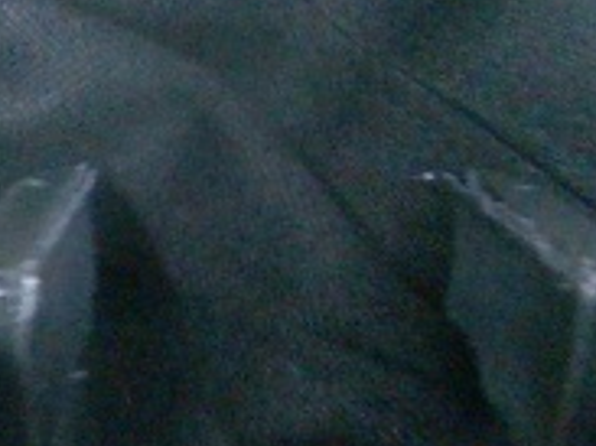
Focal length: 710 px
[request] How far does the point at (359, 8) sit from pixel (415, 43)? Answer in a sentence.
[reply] The segment joining pixel (415, 43) and the point at (359, 8) has a length of 1.3cm.
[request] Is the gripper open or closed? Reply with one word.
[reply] Open
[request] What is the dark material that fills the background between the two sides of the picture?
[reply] Dark, creased fabric
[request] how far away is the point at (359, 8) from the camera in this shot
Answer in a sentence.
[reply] Relative to the camera, the point at (359, 8) sits at a depth of 13.8cm.
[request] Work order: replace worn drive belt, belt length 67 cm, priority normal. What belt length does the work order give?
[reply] The work order gives a belt length of 67 cm.
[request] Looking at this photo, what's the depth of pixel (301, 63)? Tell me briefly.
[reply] The depth of pixel (301, 63) is 13.5cm.
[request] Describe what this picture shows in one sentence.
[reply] A dim, grainy close-up shows two see-through gripper fingers, one on each side, in front of dark fabric with folds and seam-like lines.
